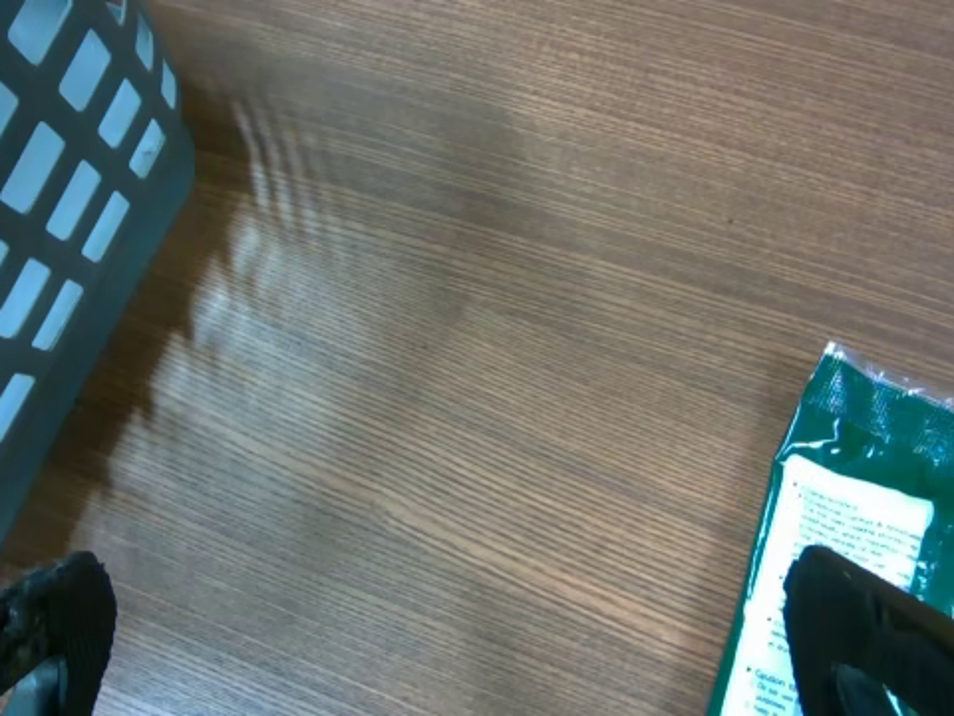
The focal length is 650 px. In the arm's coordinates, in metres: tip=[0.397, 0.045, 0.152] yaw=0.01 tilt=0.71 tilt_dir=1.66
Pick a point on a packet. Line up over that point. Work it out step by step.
Packet: at (929, 486)
Spot straight below the gripper: (476, 549)
Offset right in the picture ≈ 0.166 m
Offset up in the picture ≈ 0.023 m
Picture right, in the arm's axes = (cos(yaw), sin(yaw)) = (cos(0.01), sin(0.01)) = (1.000, 0.010)
Picture up, in the arm's axes = (-sin(yaw), cos(yaw)) = (-0.010, 1.000)
Move = offset right · picture right + offset up · picture up = 0.166 · (1.000, 0.010) + 0.023 · (-0.010, 1.000) = (0.166, 0.025) m
Goal = tip + move = (0.397, 0.045) + (0.166, 0.025) = (0.563, 0.070) m
Length of the move = √(0.166² + 0.025²) = 0.168 m
Already lined up (within 0.02 m)? 0.168 ≥ 0.02, so no
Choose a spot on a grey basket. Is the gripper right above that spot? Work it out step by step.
Grey basket: at (4, 148)
Spot straight below the gripper: (476, 549)
Offset right in the picture ≈ -0.130 m
Offset up in the picture ≈ 0.110 m
Picture right, in the arm's axes = (cos(yaw), sin(yaw)) = (cos(0.01), sin(0.01)) = (1.000, 0.010)
Picture up, in the arm's axes = (-sin(yaw), cos(yaw)) = (-0.010, 1.000)
Move = offset right · picture right + offset up · picture up = -0.130 · (1.000, 0.010) + 0.110 · (-0.010, 1.000) = (-0.131, 0.109) m
Goal = tip + move = (0.397, 0.045) + (-0.131, 0.109) = (0.266, 0.154) m
Length of the move = √((-0.131)² + 0.109²) = 0.170 m
Lined up (within 0.02 m)? 0.170 ≥ 0.02, so no
